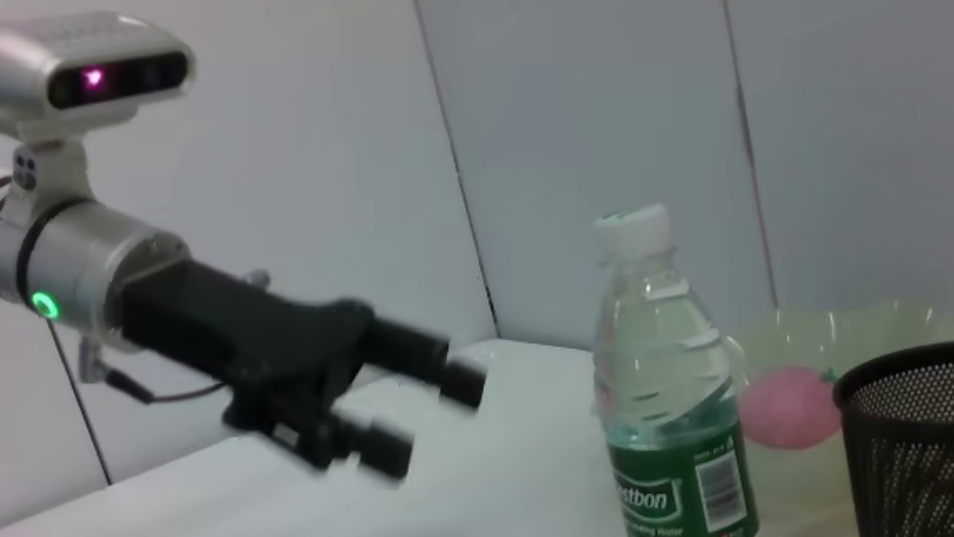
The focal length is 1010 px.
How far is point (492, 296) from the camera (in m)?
1.058
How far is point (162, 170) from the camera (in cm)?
87.7
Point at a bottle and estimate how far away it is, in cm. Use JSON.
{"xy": [674, 459], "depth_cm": 43.1}
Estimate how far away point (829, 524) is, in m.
0.506
